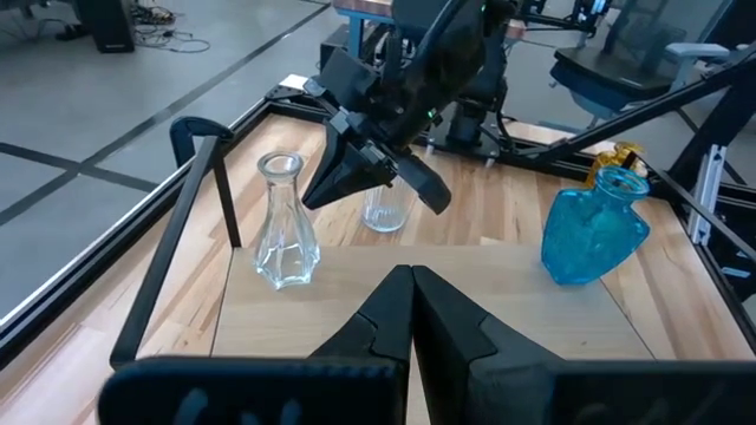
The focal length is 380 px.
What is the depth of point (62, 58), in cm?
276.4
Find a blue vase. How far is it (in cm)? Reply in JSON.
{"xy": [597, 230], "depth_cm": 36.3}
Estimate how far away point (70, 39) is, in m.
3.03
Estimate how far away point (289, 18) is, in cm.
412.2
